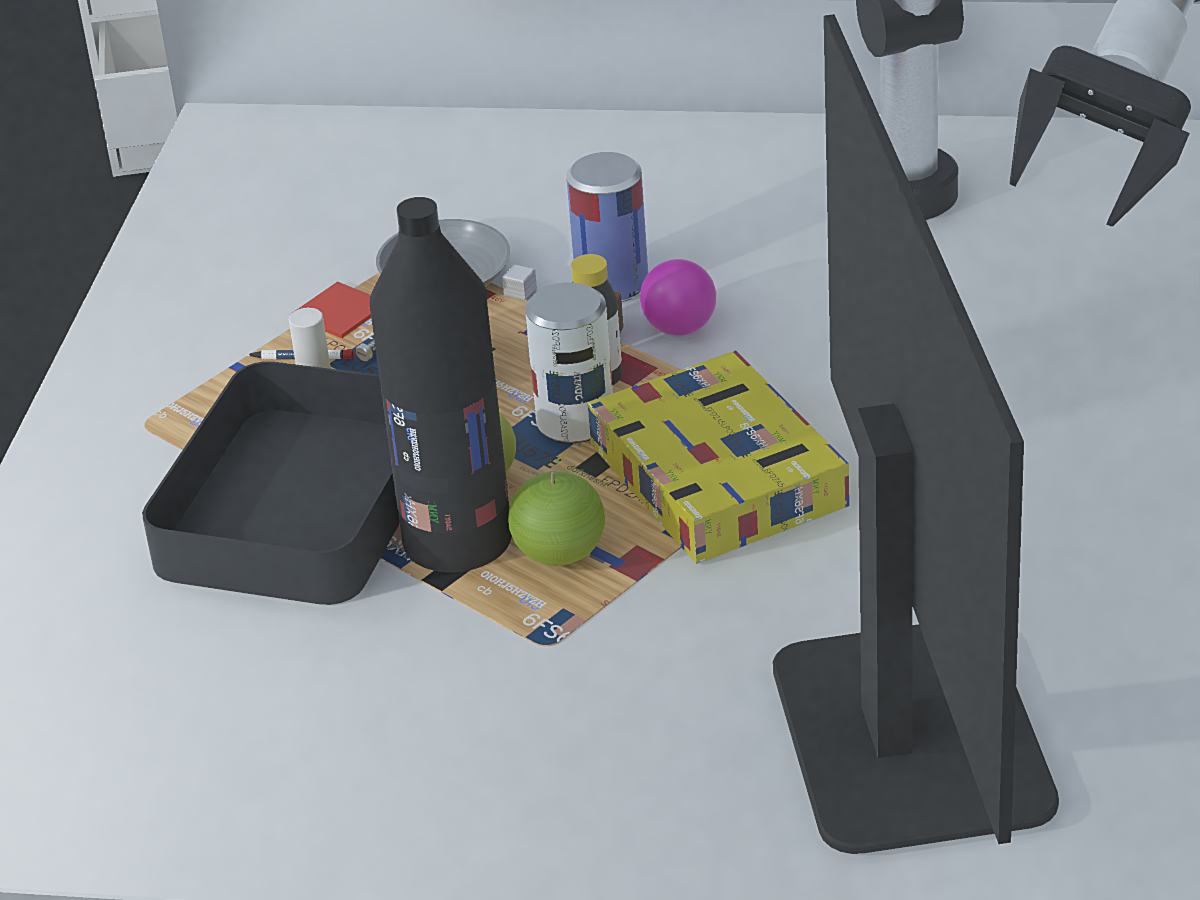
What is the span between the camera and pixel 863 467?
1885mm

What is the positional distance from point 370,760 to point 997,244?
82.7 cm

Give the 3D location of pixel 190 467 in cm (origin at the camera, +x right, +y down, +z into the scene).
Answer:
(-33.4, 1.4, 228.3)

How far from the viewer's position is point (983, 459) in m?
1.62

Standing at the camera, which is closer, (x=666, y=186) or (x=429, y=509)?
(x=429, y=509)

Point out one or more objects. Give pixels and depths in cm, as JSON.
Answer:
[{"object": "can", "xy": [610, 217], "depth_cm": 243.5}, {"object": "pen", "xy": [290, 354], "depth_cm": 244.8}]

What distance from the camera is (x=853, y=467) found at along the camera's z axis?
2.28 meters

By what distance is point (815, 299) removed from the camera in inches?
97.55

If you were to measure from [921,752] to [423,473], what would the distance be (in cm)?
44.2

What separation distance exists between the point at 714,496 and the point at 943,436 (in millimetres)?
472

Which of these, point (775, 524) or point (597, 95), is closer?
point (775, 524)

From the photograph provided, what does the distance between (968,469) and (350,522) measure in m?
0.72

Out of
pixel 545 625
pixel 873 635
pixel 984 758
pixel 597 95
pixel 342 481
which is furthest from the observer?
pixel 597 95

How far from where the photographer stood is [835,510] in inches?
87.91

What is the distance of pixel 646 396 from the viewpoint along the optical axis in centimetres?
229.9

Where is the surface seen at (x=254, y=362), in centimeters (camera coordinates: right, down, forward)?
(-30.3, -7.7, 245.4)

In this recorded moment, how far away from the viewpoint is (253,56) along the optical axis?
278.7 cm

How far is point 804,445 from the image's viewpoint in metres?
2.23
